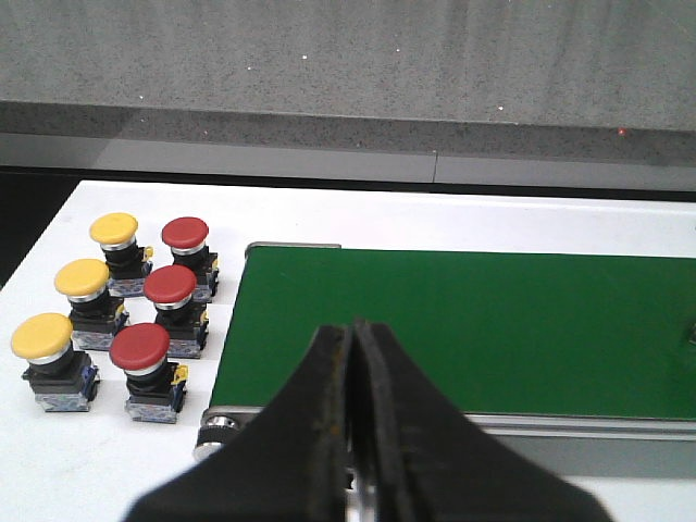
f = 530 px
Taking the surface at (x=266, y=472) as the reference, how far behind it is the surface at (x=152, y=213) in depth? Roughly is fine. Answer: 20 inches
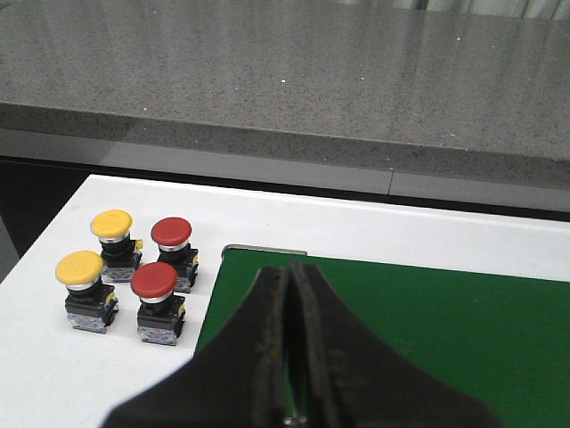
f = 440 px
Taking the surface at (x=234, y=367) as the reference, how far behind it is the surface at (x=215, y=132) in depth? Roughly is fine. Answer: 19 inches
